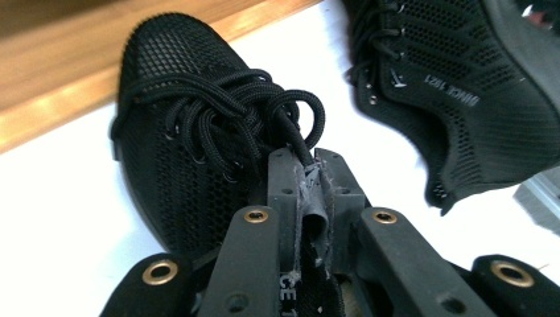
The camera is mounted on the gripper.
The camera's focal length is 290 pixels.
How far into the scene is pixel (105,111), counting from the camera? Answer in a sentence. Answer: The scene depth at pixel (105,111) is 0.197 m.
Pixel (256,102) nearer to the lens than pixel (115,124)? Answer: yes
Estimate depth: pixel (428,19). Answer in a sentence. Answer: The camera's distance to pixel (428,19) comes out to 0.209 m.
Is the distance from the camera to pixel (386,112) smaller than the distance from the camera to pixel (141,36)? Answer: no
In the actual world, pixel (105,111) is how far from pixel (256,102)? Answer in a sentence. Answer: Measured in 3D, the distance from pixel (105,111) to pixel (256,102) is 0.129 m.
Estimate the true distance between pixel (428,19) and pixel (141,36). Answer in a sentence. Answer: Pixel (428,19) and pixel (141,36) sit about 0.196 m from each other.
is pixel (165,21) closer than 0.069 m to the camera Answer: no
